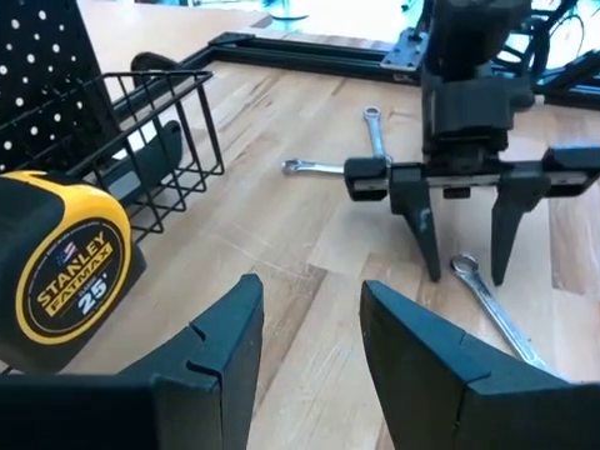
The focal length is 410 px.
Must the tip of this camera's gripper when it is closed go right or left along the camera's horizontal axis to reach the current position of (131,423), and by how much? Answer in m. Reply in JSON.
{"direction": "left", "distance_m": 0.018}

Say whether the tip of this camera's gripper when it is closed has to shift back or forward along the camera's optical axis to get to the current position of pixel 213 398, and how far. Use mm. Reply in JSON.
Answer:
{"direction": "back", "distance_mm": 56}

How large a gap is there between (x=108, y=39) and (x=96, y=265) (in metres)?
0.77

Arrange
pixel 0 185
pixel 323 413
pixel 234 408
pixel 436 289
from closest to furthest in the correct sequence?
1. pixel 234 408
2. pixel 0 185
3. pixel 323 413
4. pixel 436 289

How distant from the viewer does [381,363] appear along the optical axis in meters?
0.09

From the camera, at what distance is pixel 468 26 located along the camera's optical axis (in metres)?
0.28

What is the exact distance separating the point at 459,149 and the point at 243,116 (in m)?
0.30

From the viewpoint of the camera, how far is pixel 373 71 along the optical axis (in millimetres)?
593

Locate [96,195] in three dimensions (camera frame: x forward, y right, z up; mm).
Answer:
(177, -92, 13)

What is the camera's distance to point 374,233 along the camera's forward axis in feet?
1.17

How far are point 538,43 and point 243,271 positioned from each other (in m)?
0.47

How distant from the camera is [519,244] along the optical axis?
1.137ft

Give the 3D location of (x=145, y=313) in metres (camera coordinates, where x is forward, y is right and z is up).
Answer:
(0.291, -0.114, -0.065)

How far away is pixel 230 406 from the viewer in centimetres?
6.5

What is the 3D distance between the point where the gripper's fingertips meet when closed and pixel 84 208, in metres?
0.12

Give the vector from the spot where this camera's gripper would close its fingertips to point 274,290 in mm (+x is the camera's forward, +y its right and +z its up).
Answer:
(198, -23, -30)

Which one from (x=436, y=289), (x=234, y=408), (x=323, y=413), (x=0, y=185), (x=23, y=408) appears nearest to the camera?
(x=23, y=408)

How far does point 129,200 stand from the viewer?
336 millimetres

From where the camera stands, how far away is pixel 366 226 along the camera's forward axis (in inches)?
14.27

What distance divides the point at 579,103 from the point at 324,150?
0.33 metres

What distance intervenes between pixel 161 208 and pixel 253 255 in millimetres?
105

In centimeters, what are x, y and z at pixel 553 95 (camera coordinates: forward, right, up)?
(53.0, 31.9, 16.4)

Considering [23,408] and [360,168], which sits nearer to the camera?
[23,408]

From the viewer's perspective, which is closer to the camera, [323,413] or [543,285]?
[323,413]

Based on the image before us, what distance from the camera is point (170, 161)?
0.37m

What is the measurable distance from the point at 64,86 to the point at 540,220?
0.43m
